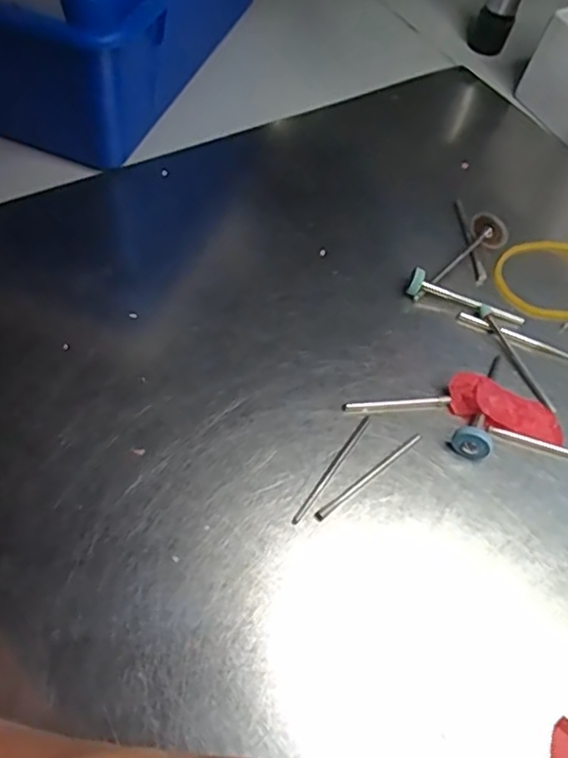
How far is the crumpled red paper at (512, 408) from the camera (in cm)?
19.8
